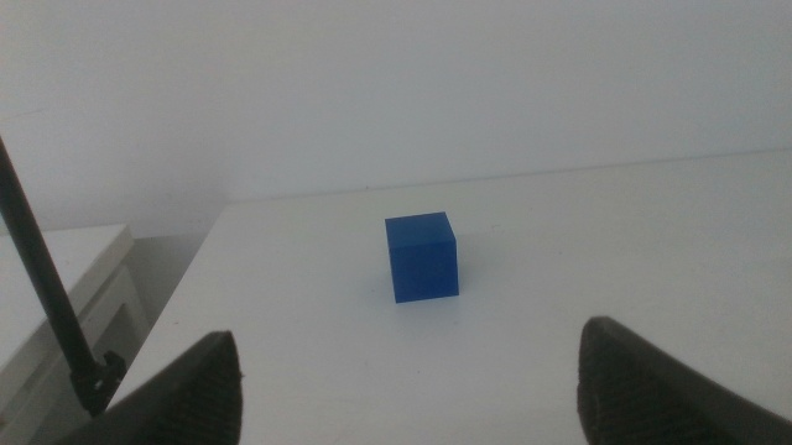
A gripper closing on the blue cube needs an opening of about 1.9in.
